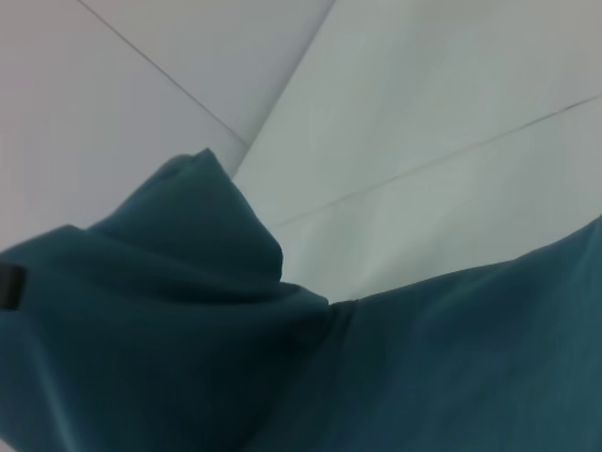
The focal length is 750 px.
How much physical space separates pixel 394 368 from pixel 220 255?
125 mm

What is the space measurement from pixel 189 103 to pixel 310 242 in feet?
1.475

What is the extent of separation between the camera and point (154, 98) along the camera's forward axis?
1037 mm

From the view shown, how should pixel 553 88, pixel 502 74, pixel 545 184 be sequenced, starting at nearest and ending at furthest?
pixel 545 184 < pixel 553 88 < pixel 502 74

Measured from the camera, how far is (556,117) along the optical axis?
0.495 m

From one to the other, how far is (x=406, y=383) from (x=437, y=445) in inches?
2.18

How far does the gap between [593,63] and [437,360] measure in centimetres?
23.6

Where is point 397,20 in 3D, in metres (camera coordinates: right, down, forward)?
(0.116, -0.245, 0.914)

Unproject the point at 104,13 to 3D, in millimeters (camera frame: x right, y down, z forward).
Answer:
(-258, -280, 1026)

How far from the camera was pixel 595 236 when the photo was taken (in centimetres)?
37.0

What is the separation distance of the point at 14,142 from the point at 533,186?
67.5 cm

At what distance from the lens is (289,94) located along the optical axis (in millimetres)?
1105

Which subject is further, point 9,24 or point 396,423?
point 9,24

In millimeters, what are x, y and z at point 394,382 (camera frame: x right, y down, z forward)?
(53, 89, 423)

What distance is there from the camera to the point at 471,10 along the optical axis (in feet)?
2.436

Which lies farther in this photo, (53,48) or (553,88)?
(53,48)

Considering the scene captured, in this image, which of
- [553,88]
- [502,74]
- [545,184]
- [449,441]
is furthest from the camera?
[502,74]

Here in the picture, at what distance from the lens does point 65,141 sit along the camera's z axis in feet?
3.148

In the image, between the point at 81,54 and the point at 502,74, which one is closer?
the point at 502,74

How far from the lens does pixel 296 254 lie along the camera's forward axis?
698mm

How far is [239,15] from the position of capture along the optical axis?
1.135 metres

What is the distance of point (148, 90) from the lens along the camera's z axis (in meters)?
1.035

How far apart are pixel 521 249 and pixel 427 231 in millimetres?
106
